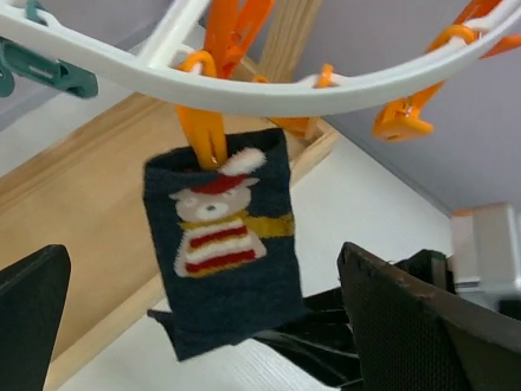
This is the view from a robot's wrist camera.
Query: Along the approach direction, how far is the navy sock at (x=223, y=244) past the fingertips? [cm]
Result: Approximately 6.1 centimeters.
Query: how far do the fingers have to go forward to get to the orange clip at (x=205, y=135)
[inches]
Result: That'd be 3.1 inches.
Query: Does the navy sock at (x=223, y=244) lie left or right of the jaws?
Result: For the navy sock at (x=223, y=244), it's right.
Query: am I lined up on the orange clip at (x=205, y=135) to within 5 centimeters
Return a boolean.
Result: True
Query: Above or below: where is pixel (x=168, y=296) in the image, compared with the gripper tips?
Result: Pixel (x=168, y=296) appears below the gripper tips in the image.
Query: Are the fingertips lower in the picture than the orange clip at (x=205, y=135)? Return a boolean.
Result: True.
